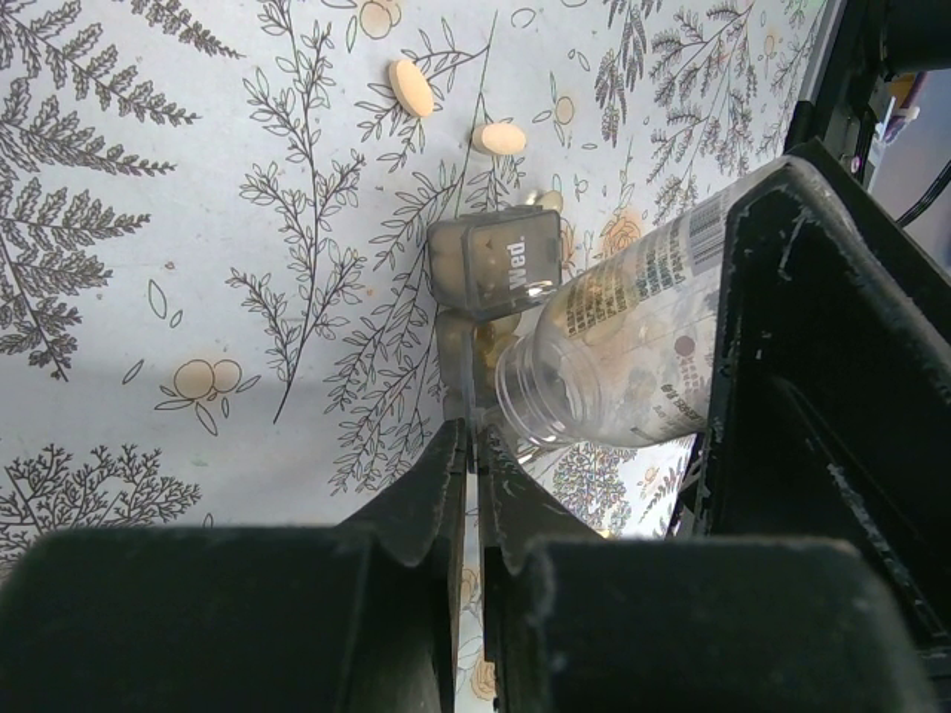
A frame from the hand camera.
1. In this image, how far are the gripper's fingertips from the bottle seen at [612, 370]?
Around 40 mm
